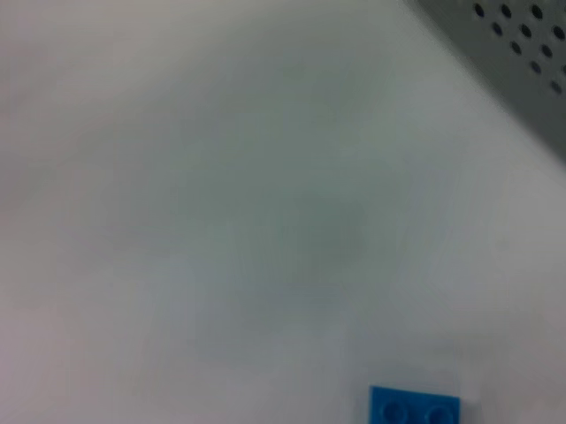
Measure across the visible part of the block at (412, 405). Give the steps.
Physical span ~ 3.3 cm
Opposite edges: (369, 405), (460, 405)
Span in the image = 460 - 369 = 91 px
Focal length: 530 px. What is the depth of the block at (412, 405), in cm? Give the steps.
Distance = focal length * physical span / span in the image = 530 * 3.3 / 91 = 19.2 cm
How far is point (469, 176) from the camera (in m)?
0.228
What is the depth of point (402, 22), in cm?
25.1
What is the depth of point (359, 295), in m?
0.217
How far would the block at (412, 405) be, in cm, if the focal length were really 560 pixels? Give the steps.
Distance = focal length * physical span / span in the image = 560 * 3.3 / 91 = 20.3 cm
